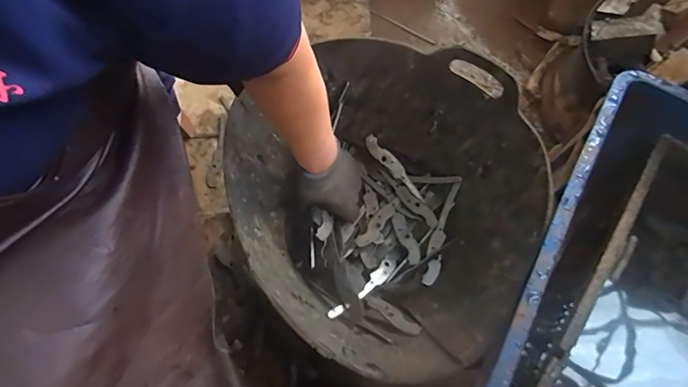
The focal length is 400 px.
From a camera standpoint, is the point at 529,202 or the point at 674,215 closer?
the point at 529,202

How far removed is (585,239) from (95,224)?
0.611 m

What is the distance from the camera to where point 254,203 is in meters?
0.538

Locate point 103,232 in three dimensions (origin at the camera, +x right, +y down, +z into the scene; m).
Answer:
(-0.183, 0.029, 0.303)

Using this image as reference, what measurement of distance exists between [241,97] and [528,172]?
0.383m

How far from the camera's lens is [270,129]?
22.28 inches

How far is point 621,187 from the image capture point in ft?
1.955

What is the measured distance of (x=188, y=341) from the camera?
0.393m

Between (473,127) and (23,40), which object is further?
(473,127)

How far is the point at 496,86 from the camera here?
0.528m

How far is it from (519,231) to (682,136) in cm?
32.4

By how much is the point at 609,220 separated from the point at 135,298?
61.0 cm

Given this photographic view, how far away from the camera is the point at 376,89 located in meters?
0.599

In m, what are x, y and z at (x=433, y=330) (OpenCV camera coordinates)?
(0.113, 0.173, 0.510)

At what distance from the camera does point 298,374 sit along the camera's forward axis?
28.03 inches

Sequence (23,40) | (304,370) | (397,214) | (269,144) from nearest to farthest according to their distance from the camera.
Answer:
(23,40)
(269,144)
(397,214)
(304,370)

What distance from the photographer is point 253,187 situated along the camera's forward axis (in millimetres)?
546

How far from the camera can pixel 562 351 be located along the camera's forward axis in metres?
0.457

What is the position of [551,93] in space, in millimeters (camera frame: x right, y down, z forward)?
(465, -224, 903)

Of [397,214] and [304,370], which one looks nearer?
[397,214]

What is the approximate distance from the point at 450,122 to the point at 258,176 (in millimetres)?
301

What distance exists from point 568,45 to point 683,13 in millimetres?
242

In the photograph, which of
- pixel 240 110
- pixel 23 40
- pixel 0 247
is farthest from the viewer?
pixel 240 110
